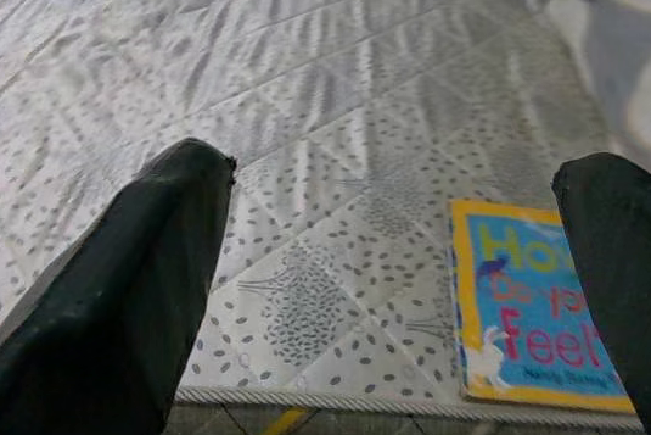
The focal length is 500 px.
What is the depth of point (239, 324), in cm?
40.0
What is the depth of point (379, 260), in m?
0.449
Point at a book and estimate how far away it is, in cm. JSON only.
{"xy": [529, 344], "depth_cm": 40.4}
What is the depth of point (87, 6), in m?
0.684
